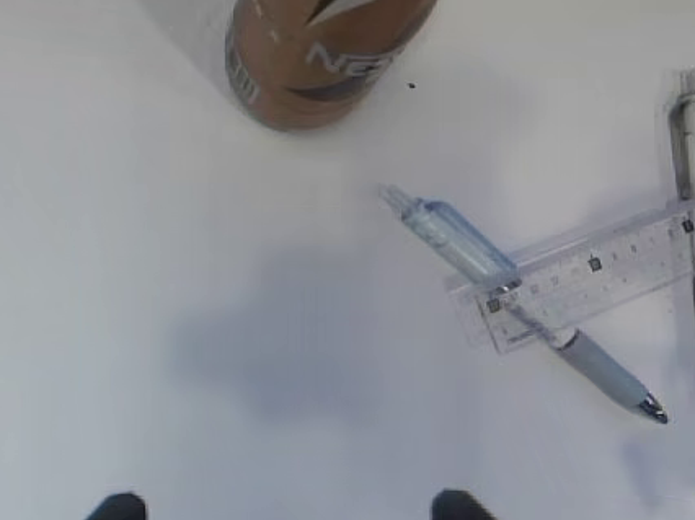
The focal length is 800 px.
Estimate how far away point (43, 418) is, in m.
0.278
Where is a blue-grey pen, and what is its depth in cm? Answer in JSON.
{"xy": [439, 225], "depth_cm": 31.6}
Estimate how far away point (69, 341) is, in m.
0.283
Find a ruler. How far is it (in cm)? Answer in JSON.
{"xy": [579, 276], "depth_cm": 32.7}
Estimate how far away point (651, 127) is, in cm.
36.1
